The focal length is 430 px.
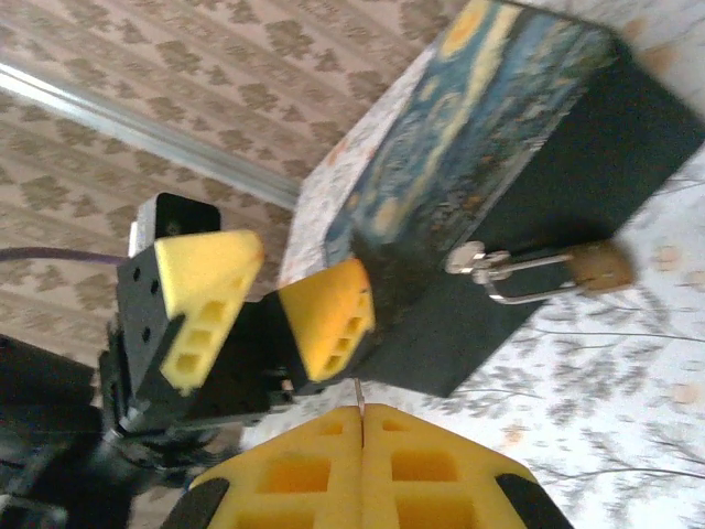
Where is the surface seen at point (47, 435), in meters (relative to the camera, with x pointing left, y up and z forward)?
(0.156, -0.087, 0.215)

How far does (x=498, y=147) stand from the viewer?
0.747 feet

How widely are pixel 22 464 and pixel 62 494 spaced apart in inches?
1.11

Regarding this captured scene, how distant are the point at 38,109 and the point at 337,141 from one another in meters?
0.551

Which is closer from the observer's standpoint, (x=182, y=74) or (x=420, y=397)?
(x=420, y=397)

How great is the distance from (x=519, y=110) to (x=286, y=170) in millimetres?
750

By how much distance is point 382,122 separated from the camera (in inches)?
24.67

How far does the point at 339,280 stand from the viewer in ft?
0.701

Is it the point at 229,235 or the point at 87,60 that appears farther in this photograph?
the point at 87,60

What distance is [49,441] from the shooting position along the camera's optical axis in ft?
0.715

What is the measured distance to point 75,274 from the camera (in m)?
0.736

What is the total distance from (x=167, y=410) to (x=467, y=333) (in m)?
0.183

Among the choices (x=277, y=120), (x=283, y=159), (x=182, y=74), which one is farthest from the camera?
(x=283, y=159)

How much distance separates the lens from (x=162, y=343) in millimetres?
149

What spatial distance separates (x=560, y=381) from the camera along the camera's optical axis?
246mm

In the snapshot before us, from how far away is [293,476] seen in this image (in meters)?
0.074

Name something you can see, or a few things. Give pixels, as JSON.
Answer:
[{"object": "key", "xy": [360, 399]}]

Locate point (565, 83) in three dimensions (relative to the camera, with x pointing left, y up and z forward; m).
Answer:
(-0.098, 0.084, 0.198)
